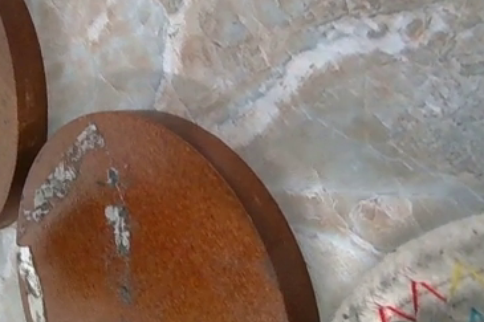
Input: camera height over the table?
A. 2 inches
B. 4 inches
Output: B
